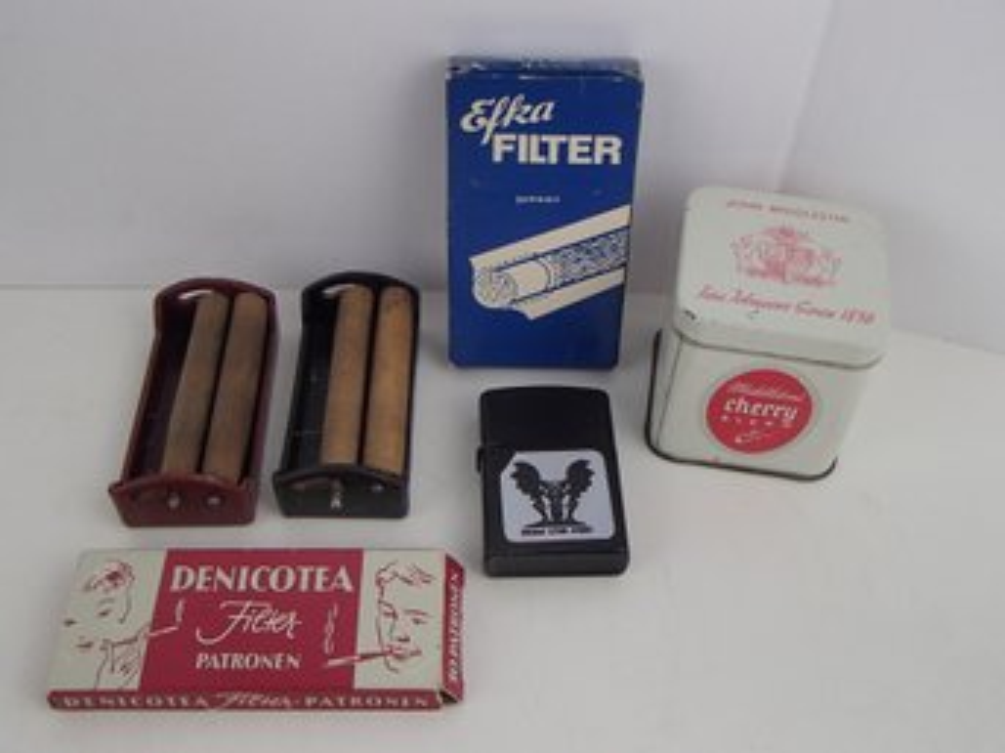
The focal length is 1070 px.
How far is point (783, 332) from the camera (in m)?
0.29
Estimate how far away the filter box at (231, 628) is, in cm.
27.8
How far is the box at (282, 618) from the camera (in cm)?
27.8
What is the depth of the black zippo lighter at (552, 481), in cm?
30.9
